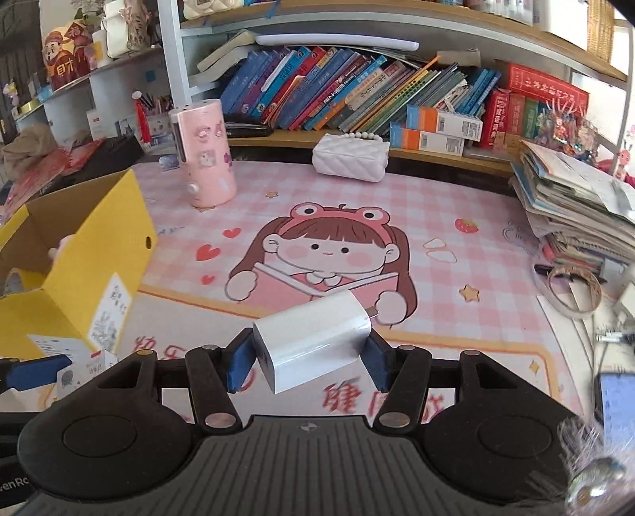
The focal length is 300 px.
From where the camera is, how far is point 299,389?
0.227 m

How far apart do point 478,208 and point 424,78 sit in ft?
0.888

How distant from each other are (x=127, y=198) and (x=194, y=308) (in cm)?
15.8

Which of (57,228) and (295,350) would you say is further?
(57,228)

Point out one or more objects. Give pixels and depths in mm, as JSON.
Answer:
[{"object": "white quilted pouch", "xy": [349, 157], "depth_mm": 452}, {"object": "pink checked mat", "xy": [416, 254], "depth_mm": 344}, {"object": "bench", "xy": [456, 206], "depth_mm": 425}, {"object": "shelf", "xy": [301, 137], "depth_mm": 571}, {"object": "white charger", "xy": [313, 341], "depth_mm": 118}]

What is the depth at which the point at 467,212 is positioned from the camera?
1.349 feet

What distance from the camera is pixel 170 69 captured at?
0.481 meters

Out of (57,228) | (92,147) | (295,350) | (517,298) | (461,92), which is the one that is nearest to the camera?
(295,350)

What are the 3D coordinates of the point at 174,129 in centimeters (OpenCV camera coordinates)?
(-18.8, -19.1, 36.0)

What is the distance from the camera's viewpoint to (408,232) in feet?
1.236

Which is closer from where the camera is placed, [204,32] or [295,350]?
[295,350]

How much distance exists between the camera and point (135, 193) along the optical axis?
1.063ft

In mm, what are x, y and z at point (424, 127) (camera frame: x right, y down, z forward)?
(214, -249, 467)

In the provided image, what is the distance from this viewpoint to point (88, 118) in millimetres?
725

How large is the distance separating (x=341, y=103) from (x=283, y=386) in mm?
571

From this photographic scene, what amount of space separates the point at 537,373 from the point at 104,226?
45.9 centimetres

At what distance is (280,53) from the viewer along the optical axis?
498 millimetres

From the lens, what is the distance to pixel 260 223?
0.408 meters
